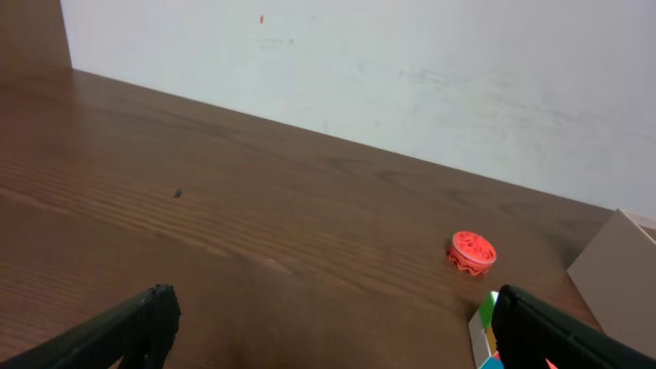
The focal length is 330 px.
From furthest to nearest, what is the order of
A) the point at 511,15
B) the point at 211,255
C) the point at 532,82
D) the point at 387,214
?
the point at 532,82
the point at 511,15
the point at 387,214
the point at 211,255

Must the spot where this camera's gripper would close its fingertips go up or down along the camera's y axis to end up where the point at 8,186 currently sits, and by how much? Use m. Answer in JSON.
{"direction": "up", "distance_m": 0.033}

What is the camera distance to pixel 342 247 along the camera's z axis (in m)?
0.369

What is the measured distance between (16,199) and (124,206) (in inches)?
3.75

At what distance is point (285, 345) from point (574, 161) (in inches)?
23.07

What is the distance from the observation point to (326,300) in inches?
11.99

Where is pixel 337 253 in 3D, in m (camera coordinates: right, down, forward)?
(0.007, 0.073, 0.359)

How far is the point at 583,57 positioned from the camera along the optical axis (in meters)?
0.494

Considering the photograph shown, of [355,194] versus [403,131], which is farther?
[403,131]

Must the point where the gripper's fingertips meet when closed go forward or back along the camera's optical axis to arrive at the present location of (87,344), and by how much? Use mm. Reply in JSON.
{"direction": "back", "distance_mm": 32}

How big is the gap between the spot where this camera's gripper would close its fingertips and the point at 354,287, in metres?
0.241

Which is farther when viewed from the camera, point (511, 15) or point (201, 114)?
point (201, 114)

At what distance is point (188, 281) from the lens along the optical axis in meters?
0.290

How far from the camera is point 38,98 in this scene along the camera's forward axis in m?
0.498

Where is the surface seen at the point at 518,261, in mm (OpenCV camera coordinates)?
(238, 97, 419)

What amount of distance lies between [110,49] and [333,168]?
456mm

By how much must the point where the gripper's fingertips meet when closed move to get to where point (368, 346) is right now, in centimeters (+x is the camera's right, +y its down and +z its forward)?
(3.2, 10.0, 18.0)

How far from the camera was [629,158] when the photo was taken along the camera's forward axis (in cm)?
56.2

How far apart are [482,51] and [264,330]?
493 mm

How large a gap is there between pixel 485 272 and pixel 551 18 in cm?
38.0

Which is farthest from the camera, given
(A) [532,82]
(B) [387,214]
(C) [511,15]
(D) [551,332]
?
(A) [532,82]

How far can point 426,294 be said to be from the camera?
33.8cm

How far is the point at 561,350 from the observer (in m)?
0.070

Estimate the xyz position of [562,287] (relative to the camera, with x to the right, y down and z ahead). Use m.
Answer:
(0.278, 0.123, 0.396)

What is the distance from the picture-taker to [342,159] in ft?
1.788

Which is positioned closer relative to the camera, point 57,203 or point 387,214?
point 57,203

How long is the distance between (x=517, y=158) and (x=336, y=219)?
1.248 ft
